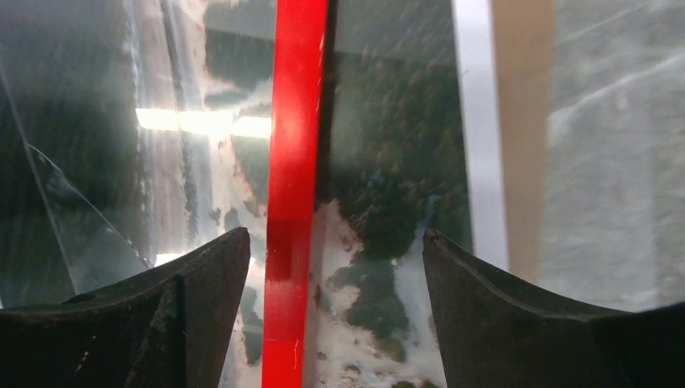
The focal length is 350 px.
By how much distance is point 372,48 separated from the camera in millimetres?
164

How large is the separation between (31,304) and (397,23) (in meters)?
0.250

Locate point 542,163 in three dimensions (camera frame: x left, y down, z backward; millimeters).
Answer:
(-96, -14, -172)

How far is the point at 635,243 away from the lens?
0.178 meters

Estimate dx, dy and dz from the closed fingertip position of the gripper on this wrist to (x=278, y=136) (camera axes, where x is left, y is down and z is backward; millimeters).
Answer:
(26, -44, -9)

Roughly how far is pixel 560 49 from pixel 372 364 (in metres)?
0.185

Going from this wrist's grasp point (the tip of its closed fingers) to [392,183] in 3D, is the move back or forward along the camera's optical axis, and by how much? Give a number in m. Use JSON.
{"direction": "forward", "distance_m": 0.025}

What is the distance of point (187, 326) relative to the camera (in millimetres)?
92

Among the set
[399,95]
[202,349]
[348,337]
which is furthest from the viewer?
[348,337]

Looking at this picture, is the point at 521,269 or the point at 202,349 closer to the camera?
the point at 202,349

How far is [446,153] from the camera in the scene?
0.559 feet

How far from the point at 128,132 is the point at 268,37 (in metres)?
0.086

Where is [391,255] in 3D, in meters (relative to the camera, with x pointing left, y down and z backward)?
(-0.022, 0.032, -0.181)

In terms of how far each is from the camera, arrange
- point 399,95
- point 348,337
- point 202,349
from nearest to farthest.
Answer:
point 202,349 → point 399,95 → point 348,337

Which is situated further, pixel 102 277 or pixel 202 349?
pixel 102 277

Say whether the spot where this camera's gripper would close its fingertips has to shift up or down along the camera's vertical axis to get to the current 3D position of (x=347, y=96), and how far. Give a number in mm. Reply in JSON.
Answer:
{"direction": "up", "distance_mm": 65}

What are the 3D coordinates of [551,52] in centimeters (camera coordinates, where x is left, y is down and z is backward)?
(-9.5, -6.6, -16.3)

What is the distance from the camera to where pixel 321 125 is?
17.1 cm

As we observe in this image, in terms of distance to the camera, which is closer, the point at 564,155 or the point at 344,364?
the point at 564,155

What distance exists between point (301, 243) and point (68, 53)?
0.150 metres

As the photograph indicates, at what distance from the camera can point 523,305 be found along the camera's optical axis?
69mm

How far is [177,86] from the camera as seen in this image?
172mm

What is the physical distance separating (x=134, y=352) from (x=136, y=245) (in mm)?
138

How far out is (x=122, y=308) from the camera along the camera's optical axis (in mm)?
67

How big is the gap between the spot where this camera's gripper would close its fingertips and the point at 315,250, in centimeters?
3.7

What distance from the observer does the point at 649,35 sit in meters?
0.160

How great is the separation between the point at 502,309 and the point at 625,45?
0.162m
